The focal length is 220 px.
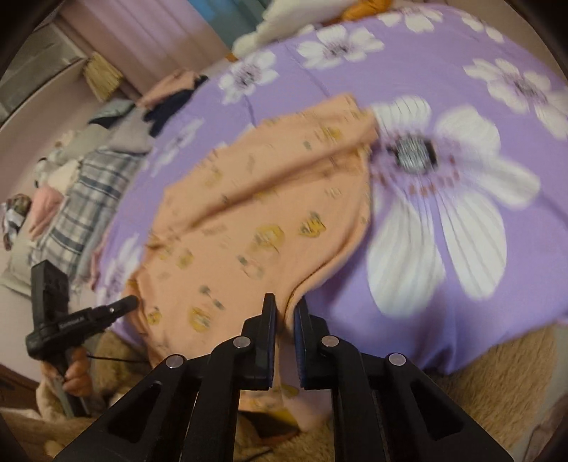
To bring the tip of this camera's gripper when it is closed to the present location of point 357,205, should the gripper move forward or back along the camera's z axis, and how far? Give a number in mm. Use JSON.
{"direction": "forward", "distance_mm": 22}

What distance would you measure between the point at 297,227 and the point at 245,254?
5.3cm

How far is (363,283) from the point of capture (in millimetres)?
132

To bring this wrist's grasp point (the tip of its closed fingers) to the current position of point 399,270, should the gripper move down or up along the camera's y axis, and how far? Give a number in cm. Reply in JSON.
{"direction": "up", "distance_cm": 2.0}

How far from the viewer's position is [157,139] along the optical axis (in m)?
0.764

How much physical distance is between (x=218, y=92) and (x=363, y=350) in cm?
81.2

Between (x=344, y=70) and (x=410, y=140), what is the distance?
11.60 inches

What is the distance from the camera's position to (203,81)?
2.295 feet

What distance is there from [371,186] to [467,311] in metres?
0.116

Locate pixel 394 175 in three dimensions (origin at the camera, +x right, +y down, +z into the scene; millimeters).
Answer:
(91, -57, 157)

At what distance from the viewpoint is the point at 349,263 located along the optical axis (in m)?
0.142

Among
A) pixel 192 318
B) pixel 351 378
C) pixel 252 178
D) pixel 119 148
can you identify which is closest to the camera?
pixel 351 378

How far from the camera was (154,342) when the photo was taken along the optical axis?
0.210 metres

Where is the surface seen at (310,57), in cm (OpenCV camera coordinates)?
(7.6, -51.8, 44.0)

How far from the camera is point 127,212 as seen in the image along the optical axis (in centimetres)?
55.1

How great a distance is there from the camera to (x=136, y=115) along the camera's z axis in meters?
0.844

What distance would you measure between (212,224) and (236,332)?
0.442ft

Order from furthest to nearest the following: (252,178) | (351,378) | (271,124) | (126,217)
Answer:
1. (126,217)
2. (271,124)
3. (252,178)
4. (351,378)

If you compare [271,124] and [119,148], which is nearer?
[271,124]

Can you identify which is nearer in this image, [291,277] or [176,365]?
[176,365]

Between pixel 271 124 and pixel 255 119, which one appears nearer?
pixel 271 124

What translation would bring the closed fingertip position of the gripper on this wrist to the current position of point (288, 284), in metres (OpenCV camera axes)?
(0.002, -0.014, -0.005)

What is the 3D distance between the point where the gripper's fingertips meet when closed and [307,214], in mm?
80

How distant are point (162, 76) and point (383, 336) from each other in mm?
1894

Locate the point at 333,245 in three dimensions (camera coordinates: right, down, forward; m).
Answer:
(0.032, 0.000, 0.136)

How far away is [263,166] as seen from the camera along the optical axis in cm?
23.3

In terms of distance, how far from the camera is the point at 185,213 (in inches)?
10.97
